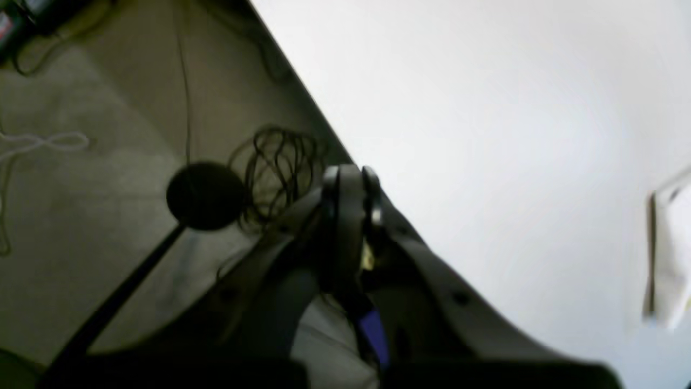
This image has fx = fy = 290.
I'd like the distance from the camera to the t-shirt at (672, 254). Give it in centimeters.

31.5 cm.

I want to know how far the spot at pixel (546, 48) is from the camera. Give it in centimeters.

Somewhere near 24.1 cm.

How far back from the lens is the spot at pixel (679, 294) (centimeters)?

Around 33.0 cm.

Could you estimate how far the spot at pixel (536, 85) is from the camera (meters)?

Around 0.246 m.

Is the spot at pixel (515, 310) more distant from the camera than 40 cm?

no

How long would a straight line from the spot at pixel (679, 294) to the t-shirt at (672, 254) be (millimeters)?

About 58 mm apart.

